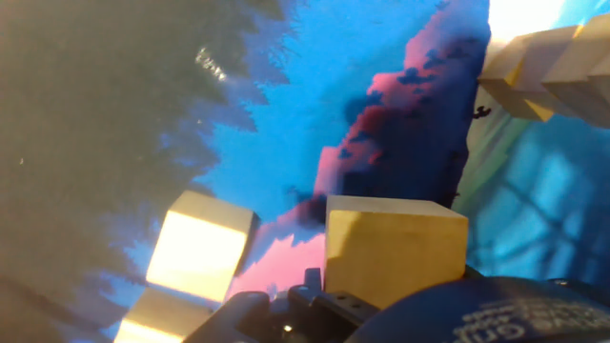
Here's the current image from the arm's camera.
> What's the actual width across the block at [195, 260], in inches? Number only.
2.4
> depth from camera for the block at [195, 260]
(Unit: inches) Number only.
12.8
